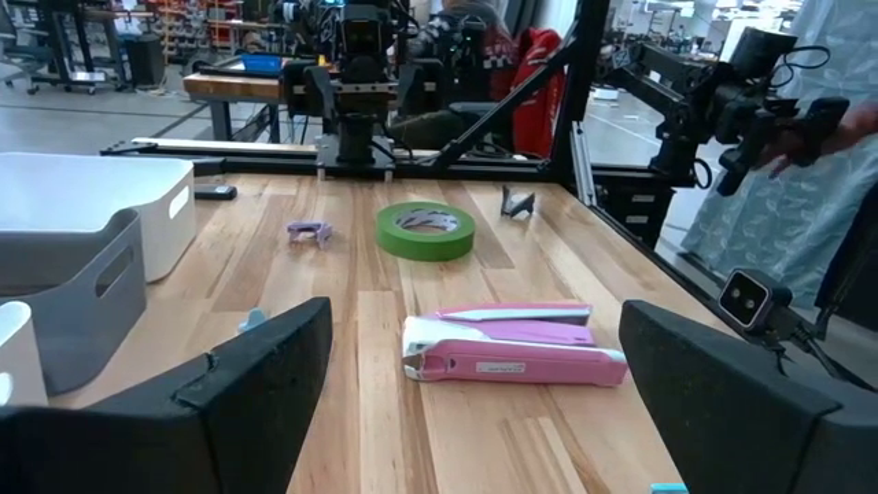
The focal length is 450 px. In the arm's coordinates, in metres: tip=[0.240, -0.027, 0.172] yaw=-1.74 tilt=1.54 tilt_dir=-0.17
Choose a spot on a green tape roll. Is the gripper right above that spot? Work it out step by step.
Green tape roll: at (443, 246)
Going straight down, the gripper lands: below the image
Offset right in the image ≈ -0.001 m
Offset up in the image ≈ 0.378 m
Image right, in the arm's axes = (cos(yaw), sin(yaw)) = (cos(-1.74), sin(-1.74)) = (-0.168, -0.986)
Image up, in the arm's axes = (-sin(yaw), cos(yaw)) = (0.986, -0.168)
Move = offset right × image right + offset up × image up = -0.001 × (-0.168, -0.986) + 0.378 × (0.986, -0.168) = (0.373, -0.063) m
New position = tip + move = (0.240, -0.027) + (0.373, -0.063) = (0.613, -0.090) m
Distance to move = √(0.373² + (-0.063)²) = 0.378 m
Lined up (within 0.02 m)? 0.378 ≥ 0.02, so no
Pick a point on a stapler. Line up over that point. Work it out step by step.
Stapler: at (501, 342)
Going straight down, the gripper lands: below the image
Offset right in the image ≈ 0.042 m
Offset up in the image ≈ 0.188 m
Image right, in the arm's axes = (cos(yaw), sin(yaw)) = (cos(-1.74), sin(-1.74)) = (-0.168, -0.986)
Image up, in the arm's axes = (-sin(yaw), cos(yaw)) = (0.986, -0.168)
Move = offset right × image right + offset up × image up = 0.042 × (-0.168, -0.986) + 0.188 × (0.986, -0.168) = (0.178, -0.073) m
New position = tip + move = (0.240, -0.027) + (0.178, -0.073) = (0.418, -0.100) m
Distance to move = √(0.178² + (-0.073)²) = 0.192 m
Already lined up (within 0.02 m)? 0.192 ≥ 0.02, so no
